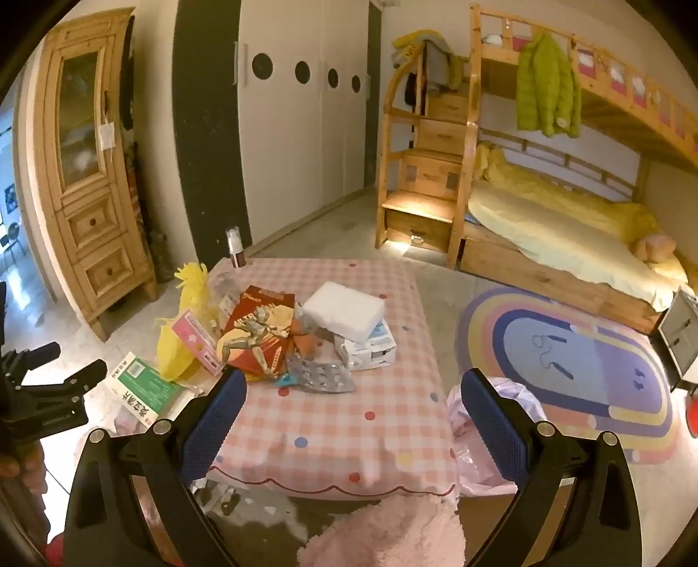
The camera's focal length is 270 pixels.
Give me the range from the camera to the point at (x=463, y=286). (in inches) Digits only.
50.4
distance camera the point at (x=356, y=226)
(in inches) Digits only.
73.4
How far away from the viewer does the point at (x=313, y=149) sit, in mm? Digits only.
1669
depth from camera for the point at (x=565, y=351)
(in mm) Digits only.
895
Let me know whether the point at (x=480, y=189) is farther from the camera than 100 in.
Nope
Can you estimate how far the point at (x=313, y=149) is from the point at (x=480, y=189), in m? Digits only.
1.151
